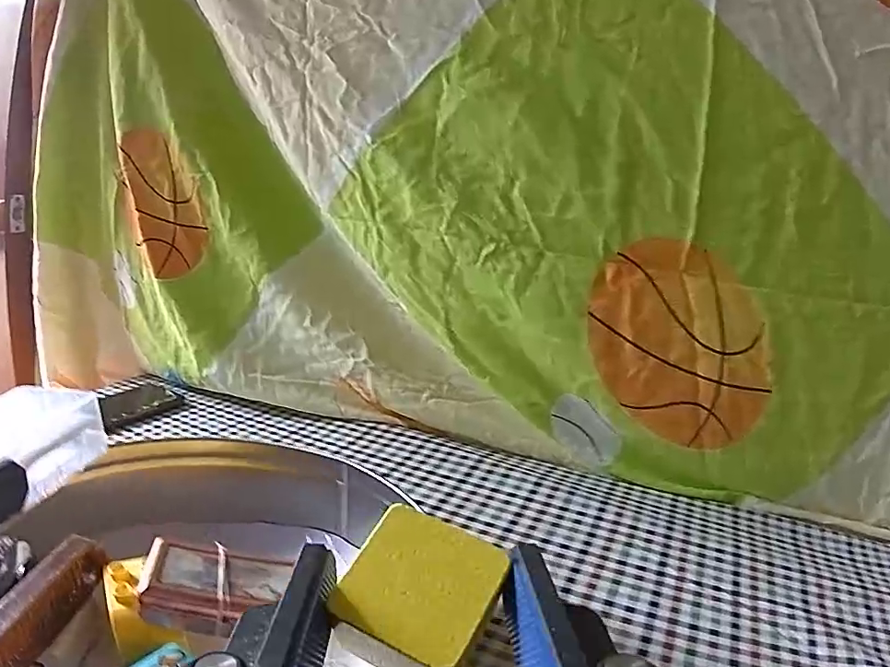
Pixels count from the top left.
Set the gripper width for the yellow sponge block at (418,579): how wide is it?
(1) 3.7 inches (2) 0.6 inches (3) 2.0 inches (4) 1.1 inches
4
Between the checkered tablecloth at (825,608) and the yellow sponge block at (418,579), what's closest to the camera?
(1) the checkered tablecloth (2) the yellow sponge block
2
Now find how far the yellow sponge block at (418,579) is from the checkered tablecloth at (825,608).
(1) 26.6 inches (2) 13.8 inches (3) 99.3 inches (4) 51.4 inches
2
